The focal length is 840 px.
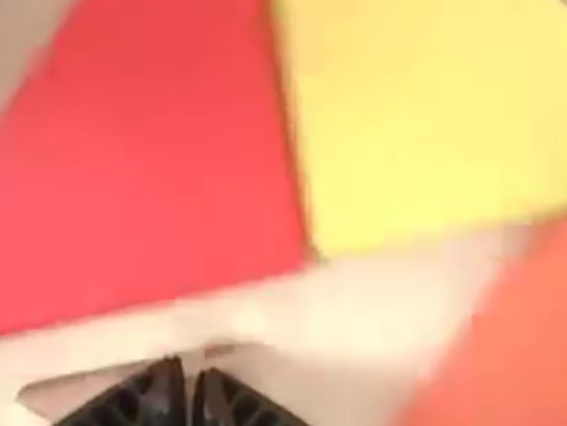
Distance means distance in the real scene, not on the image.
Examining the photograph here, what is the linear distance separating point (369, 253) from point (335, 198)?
0.46 inches

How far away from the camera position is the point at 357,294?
12.9 centimetres

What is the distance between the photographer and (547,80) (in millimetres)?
124

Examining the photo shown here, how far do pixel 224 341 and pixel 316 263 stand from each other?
0.061 feet

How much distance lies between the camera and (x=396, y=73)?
0.121 metres

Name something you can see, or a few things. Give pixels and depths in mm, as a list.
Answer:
- red triangle [125,164]: 118 mm

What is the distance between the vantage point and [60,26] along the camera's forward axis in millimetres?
114

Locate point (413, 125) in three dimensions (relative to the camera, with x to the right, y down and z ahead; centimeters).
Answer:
(1.8, -1.2, 12.2)

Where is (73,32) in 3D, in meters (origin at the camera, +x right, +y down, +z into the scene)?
(-0.029, -0.025, 0.115)

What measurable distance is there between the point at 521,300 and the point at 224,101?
5.4 cm

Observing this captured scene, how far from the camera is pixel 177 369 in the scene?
12.0cm

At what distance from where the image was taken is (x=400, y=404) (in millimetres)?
131

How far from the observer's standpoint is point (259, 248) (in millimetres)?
121

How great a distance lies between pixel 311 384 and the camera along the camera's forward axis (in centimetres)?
13.0

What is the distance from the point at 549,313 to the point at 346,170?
38mm
